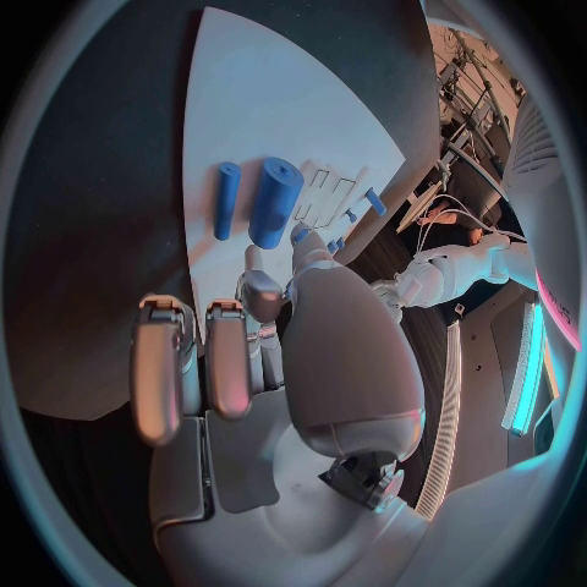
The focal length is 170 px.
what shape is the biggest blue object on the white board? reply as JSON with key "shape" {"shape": "cylinder"}
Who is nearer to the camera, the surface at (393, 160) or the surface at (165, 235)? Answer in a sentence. I'd say the surface at (165, 235).
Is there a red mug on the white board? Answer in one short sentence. No, there's no red mug on the board.
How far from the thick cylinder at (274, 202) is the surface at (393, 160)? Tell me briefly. About 26.6 cm apart.
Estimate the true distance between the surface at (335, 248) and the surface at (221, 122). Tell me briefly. Approximately 28.8 cm.
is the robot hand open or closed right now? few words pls Open, not gripping anything
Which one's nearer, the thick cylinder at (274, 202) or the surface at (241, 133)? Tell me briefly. The surface at (241, 133), by the look of it.
